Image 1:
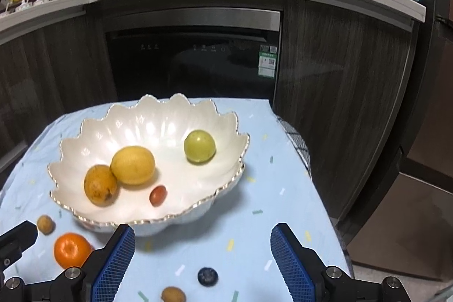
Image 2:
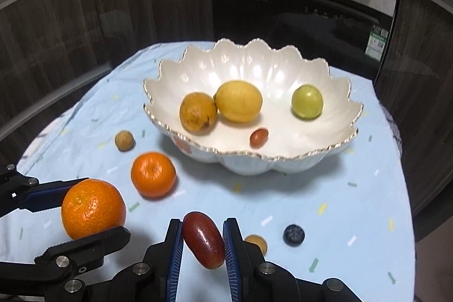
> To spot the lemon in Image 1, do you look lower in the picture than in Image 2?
yes
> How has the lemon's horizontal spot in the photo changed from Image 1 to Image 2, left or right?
right
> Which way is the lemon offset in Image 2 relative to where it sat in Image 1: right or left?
right
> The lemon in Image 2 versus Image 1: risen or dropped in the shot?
risen
